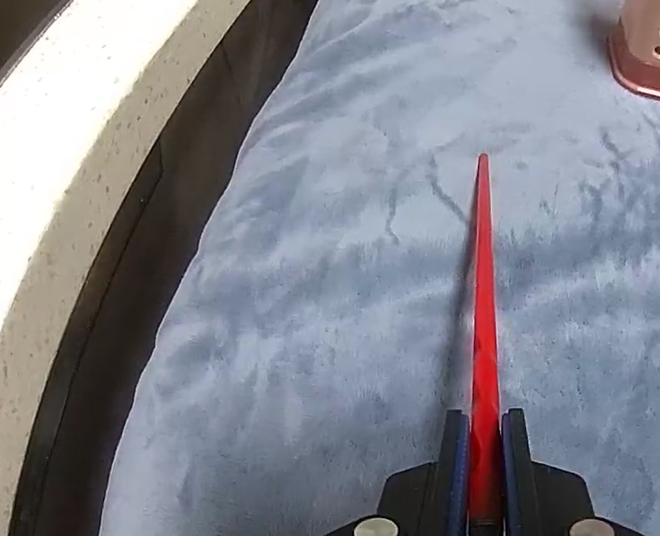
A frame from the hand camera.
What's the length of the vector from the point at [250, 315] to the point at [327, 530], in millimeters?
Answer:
My estimate is 97 millimeters.
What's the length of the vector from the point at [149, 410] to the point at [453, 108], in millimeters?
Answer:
My estimate is 212 millimeters.
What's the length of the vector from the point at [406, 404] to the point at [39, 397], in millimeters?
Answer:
My estimate is 162 millimeters.
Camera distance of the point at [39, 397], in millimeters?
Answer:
Looks like 218 millimeters.
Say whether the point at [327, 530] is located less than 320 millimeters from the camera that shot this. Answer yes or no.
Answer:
Yes.
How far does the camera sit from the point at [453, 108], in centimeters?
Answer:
28.2 centimeters, roughly.
